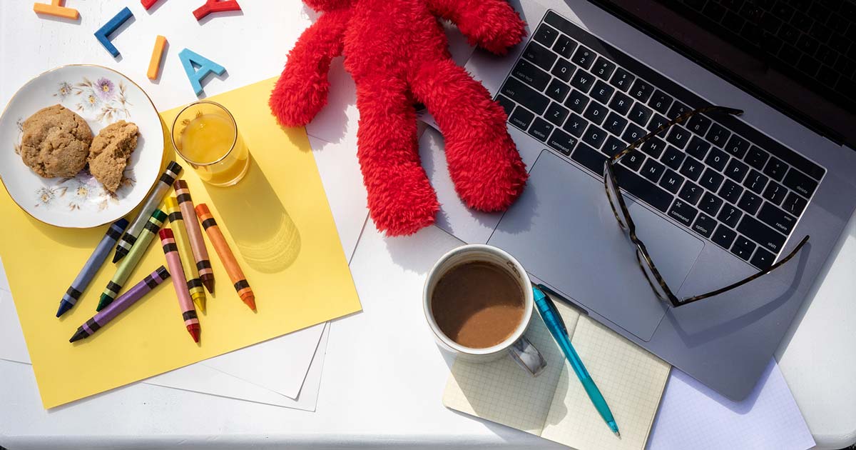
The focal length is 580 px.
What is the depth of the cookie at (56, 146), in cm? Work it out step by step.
Opposite edges: (20, 139), (92, 139)
Actual size: about 8.4 cm
Size in pixels = 92 - 20 = 72 px
Depth = focal length * actual size / size in pixels = 580 * 8.4 / 72 = 67.7 cm
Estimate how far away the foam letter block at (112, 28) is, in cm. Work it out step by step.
Opposite edges: (100, 43), (132, 14)
Actual size: about 5.6 cm
Size in pixels = sqrt((132 - 100)^2 + (43 - 14)^2) = 43 px
Depth = focal length * actual size / size in pixels = 580 * 5.6 / 43 = 75.5 cm
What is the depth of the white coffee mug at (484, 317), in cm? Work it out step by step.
Opposite edges: (482, 244), (482, 362)
Actual size: about 12.0 cm
Size in pixels = 362 - 244 = 118 px
Depth = focal length * actual size / size in pixels = 580 * 12.0 / 118 = 59.0 cm
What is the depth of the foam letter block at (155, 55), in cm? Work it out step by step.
Opposite edges: (162, 35), (150, 81)
Actual size: about 5.9 cm
Size in pixels = sqrt((162 - 150)^2 + (81 - 35)^2) = 48 px
Depth = focal length * actual size / size in pixels = 580 * 5.9 / 48 = 71.3 cm
